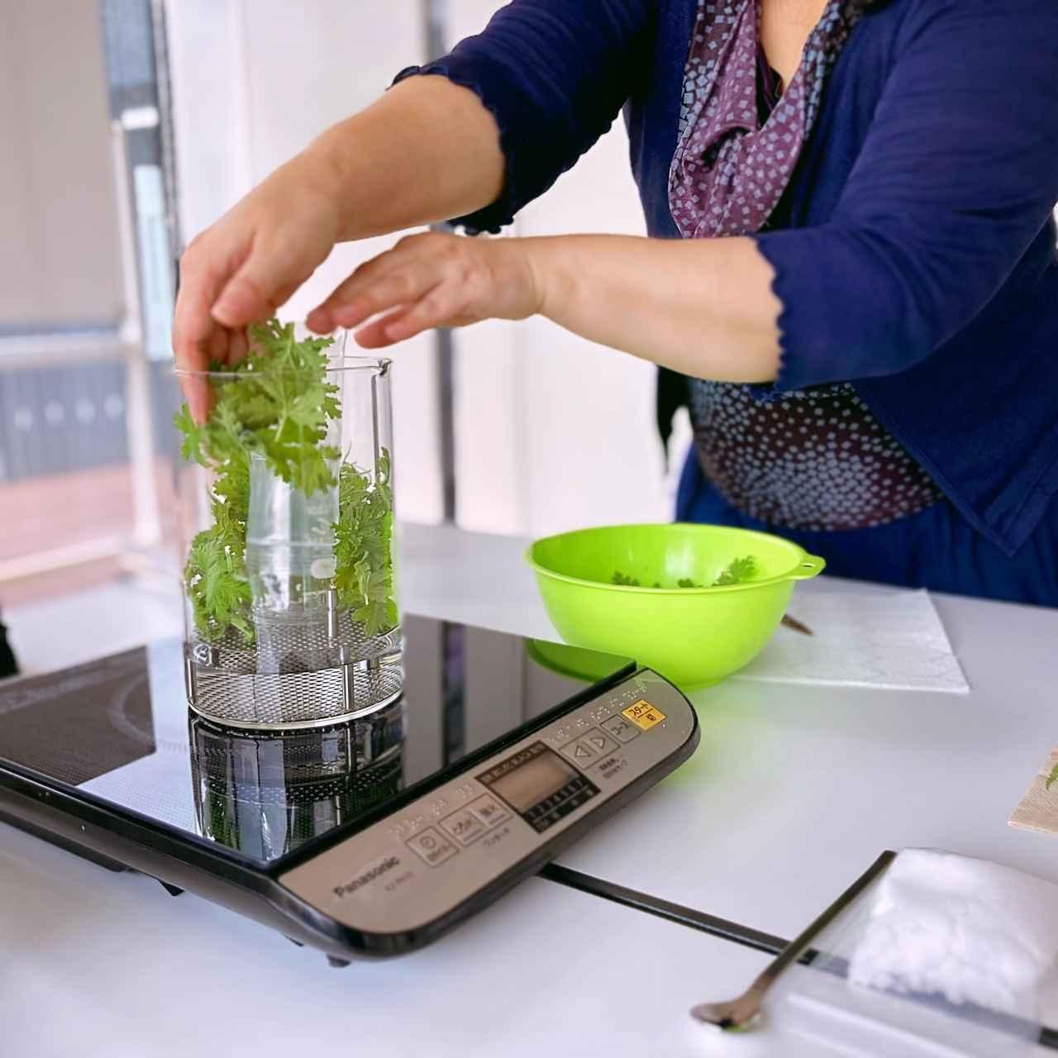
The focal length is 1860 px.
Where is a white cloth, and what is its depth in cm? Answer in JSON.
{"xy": [862, 645], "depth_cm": 136.0}
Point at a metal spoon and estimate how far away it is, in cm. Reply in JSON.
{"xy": [784, 959], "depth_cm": 91.2}
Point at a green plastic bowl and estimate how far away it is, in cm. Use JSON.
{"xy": [669, 612], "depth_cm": 121.1}
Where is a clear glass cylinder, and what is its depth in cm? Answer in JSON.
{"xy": [290, 533], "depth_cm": 107.4}
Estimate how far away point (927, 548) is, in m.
1.58
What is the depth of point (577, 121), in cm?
136.3
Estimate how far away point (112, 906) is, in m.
1.01
